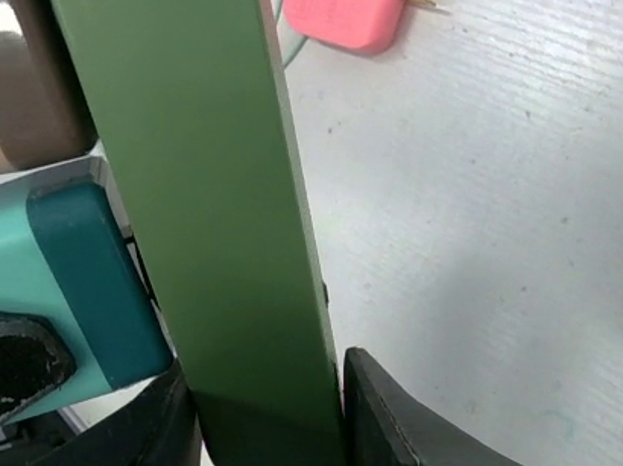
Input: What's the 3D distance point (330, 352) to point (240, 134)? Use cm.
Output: Just about 4.5 centimetres.
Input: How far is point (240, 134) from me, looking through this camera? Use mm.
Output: Roughly 88 millimetres from the viewpoint.
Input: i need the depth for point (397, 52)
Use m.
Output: That's 0.273 metres.
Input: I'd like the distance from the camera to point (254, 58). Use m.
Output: I'd say 0.084 metres.
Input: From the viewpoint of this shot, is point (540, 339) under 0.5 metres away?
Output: Yes.
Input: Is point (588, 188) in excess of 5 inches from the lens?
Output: Yes.
